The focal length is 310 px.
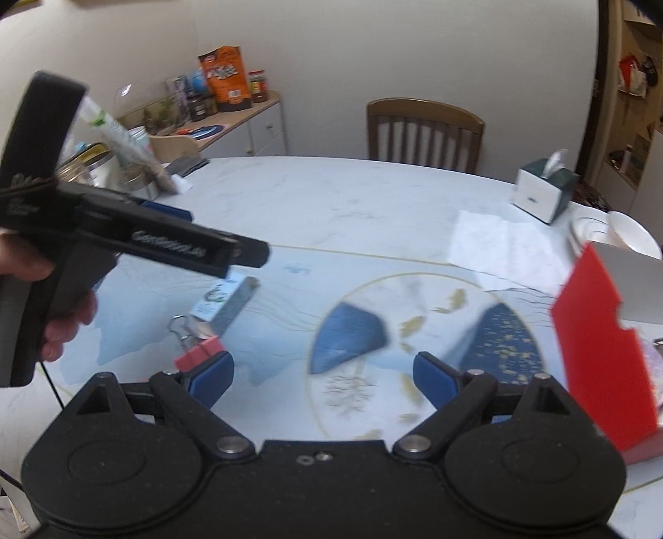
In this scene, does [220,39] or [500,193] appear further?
[220,39]

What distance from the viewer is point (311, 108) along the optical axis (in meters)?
1.12

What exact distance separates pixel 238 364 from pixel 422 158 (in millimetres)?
1146

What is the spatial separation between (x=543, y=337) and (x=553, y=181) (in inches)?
11.53

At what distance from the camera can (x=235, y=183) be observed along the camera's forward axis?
575 mm

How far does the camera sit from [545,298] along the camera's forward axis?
320mm

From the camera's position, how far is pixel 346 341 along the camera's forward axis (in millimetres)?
303

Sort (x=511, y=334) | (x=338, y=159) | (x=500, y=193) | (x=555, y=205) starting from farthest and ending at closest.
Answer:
(x=338, y=159)
(x=500, y=193)
(x=555, y=205)
(x=511, y=334)

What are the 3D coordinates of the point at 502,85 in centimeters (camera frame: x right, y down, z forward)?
(67.0, -74.7, 84.3)

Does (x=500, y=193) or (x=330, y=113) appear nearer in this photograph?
(x=500, y=193)

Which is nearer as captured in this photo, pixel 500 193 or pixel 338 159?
pixel 500 193

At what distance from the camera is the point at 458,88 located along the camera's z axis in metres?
0.91

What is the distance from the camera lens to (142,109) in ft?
2.35

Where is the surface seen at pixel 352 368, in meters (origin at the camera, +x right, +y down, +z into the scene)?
(0.025, 0.080, 0.281)

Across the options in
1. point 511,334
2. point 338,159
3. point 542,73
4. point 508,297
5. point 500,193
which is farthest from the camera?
point 542,73

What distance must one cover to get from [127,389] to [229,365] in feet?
0.17

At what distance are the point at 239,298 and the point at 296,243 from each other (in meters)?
0.13

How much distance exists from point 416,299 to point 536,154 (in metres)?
1.15

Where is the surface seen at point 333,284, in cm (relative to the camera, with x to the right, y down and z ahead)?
(1.0, 0.2, 36.0)

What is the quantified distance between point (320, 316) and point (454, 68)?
3.605ft

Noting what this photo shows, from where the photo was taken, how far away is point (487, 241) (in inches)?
15.62

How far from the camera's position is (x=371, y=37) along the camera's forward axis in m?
0.86

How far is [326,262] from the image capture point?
38.8cm
